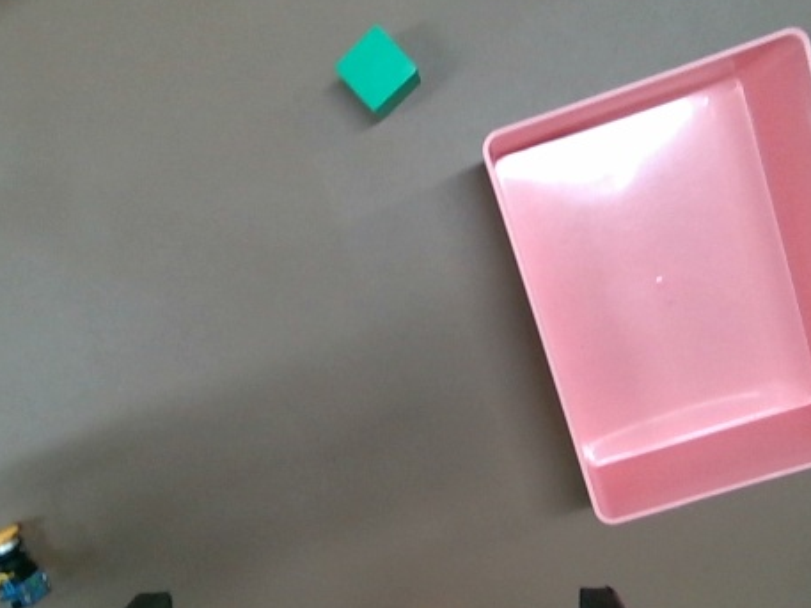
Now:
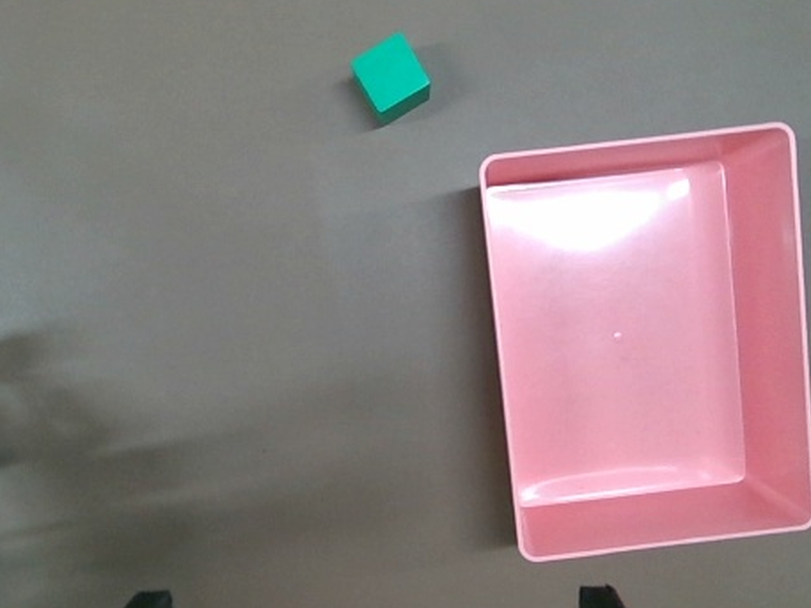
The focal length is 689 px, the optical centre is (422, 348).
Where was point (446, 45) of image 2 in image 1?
[426, 23]
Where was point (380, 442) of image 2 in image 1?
[442, 429]
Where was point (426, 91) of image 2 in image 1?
[415, 77]
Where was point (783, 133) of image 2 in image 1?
[796, 39]
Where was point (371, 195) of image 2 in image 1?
[384, 192]
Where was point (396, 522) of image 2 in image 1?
[473, 502]
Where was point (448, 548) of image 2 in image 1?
[528, 519]
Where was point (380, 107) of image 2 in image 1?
[373, 105]
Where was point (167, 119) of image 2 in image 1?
[174, 161]
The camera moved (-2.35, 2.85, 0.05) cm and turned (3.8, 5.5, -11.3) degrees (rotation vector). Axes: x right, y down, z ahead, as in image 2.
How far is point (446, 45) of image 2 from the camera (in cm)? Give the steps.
Match in image 1: (426, 23)
Lens distortion: small
Without the rotation = (426, 23) rotated by (-3.8, -5.5, 11.3) degrees = (418, 78)
Shift in y = 78 − 45 = 33 px
Pixels from centre = 78 − 348 = -270 px
Depth = (focal length × move down − pixels from centre × move ahead) ÷ shift = (689 × 2.85 − (-270) × 0.05) ÷ 33 = (1963.65 − (-13.5)) ÷ 33 = 1977.15 ÷ 33 = 59.9 cm
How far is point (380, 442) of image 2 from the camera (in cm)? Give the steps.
Match in image 1: (442, 429)
Lens distortion: small
Without the rotation = (442, 429) rotated by (-3.8, -5.5, 11.3) degrees = (355, 472)
Shift in y = 472 − 442 = 30 px
Pixels from centre = 472 − 348 = 124 px
Depth = (focal length × move down − pixels from centre × move ahead) ÷ shift = (689 × 2.85 − 124 × 0.05) ÷ 30 = (1963.65 − 6.2) ÷ 30 = 1957.45 ÷ 30 = 65.2 cm
